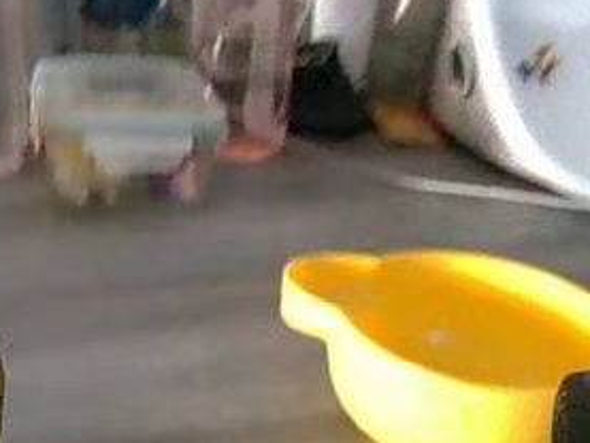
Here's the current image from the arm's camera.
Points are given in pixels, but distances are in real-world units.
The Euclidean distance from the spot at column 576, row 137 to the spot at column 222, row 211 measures 22.7 centimeters.
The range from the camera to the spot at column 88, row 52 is 71.0 centimeters.
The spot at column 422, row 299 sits 34.3 centimeters from the camera.
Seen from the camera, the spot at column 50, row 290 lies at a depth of 40.9 centimeters.
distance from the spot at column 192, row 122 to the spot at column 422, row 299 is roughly 20.5 centimeters
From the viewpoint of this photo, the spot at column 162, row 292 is 41.9 centimeters away.
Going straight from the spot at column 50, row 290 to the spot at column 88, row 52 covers 35.0 centimeters.
